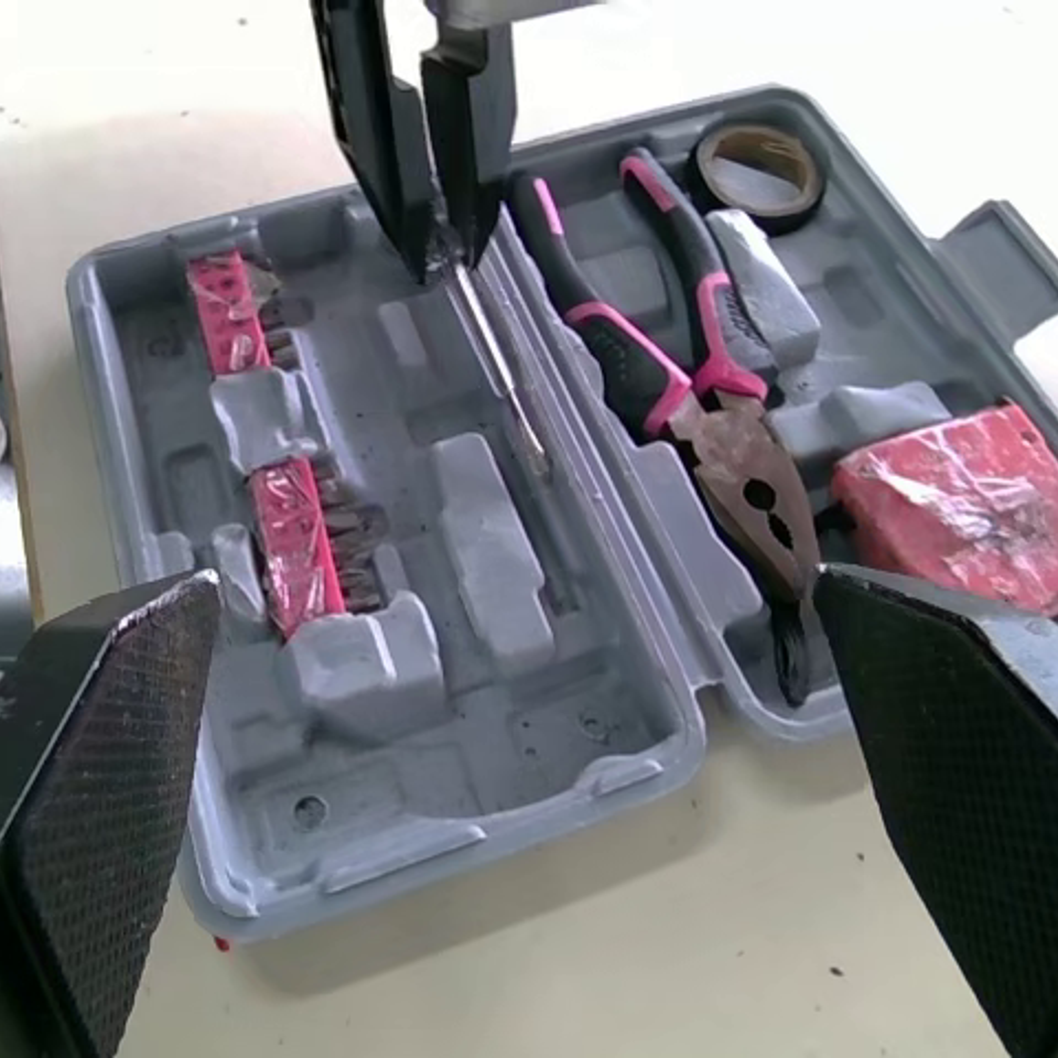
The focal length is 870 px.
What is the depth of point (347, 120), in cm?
19.5
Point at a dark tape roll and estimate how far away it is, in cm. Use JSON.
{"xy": [772, 155], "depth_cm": 28.4}
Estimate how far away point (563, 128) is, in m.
0.30
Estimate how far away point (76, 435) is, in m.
0.26
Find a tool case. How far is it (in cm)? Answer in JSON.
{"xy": [532, 673], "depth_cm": 20.8}
